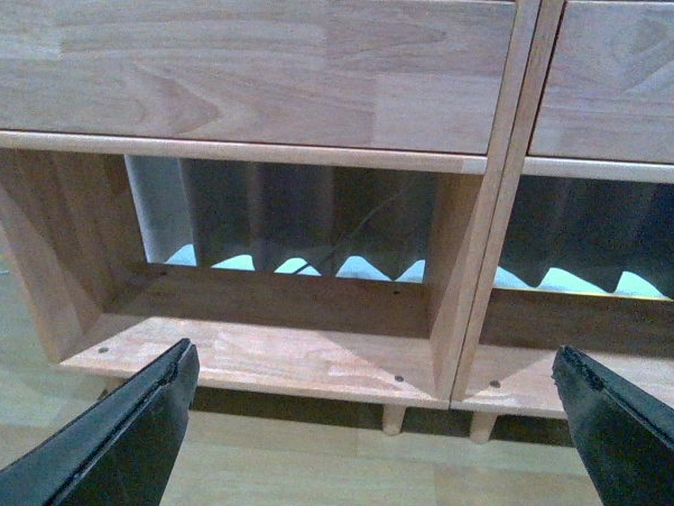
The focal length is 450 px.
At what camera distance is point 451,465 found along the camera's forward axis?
0.662m

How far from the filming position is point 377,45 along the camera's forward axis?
39.0 centimetres

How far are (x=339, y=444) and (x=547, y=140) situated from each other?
0.523 meters

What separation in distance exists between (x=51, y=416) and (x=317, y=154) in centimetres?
63.6

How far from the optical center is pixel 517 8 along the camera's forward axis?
0.367 m

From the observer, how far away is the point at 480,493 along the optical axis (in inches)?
24.58

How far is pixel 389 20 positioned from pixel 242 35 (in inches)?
5.06

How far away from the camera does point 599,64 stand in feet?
1.254

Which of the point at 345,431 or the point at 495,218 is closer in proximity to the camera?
the point at 495,218

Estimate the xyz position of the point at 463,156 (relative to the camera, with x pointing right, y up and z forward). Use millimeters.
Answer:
(120, 91, 428)

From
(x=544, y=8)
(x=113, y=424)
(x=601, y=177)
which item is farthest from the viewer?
(x=601, y=177)

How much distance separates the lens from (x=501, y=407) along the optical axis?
0.598 metres

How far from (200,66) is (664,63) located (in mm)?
402

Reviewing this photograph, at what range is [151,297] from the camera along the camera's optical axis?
2.588 feet

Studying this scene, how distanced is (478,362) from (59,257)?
2.038ft

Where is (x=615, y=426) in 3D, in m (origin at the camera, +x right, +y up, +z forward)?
(0.051, -0.032, 0.081)

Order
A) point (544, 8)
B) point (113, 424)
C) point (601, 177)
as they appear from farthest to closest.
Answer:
point (601, 177)
point (544, 8)
point (113, 424)

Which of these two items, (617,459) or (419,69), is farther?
(419,69)

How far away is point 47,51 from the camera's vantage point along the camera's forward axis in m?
0.422

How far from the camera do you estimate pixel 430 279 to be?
2.364 feet

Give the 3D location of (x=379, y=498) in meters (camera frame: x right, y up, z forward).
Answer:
(0.060, -0.344, 0.614)

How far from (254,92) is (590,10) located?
0.951 ft
